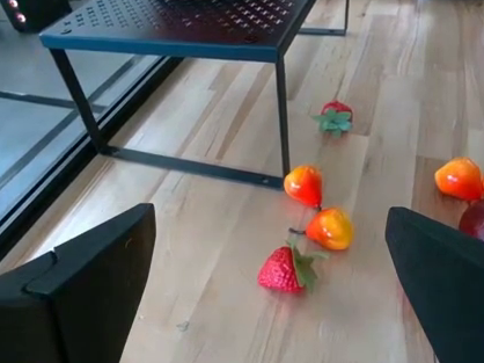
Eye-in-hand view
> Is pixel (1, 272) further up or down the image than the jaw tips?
Down.
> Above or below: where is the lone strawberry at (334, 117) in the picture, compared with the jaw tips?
Above.
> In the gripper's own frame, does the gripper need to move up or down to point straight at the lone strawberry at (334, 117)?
down
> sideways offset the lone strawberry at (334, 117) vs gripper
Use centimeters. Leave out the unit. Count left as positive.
-8.0
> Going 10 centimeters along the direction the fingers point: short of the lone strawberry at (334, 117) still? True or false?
True.
